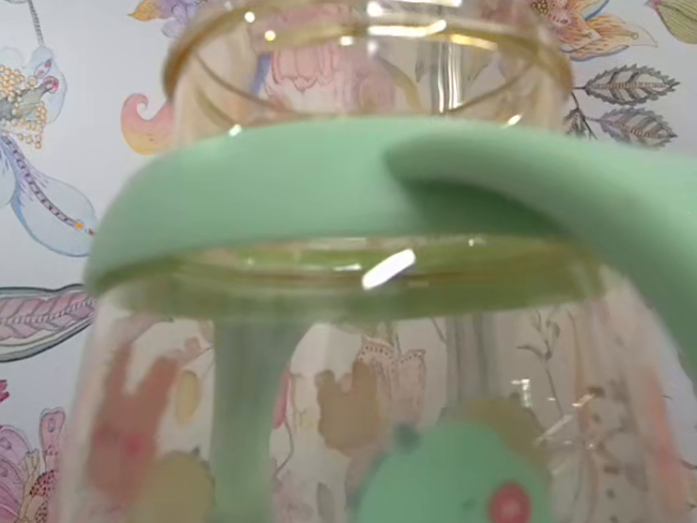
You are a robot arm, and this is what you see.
**Question:** How far apart are the spot at (107,180) and the spot at (49,442) in real space, point to point? A rough figure will do. Spell it out.
**Answer:** twenty centimetres

**Question:** Give me the depth of the spot at (48,235). A rough figure will do. Spell it out.
**Answer:** fifty-nine centimetres

**Question:** I want to know how far the spot at (65,317) is from the spot at (85,423). A rough figure will do. Spell it out.
**Answer:** fifty-five centimetres

**Question:** Would you say the spot at (107,180) sits under 100 centimetres away from the camera? True or false?
**Answer:** true

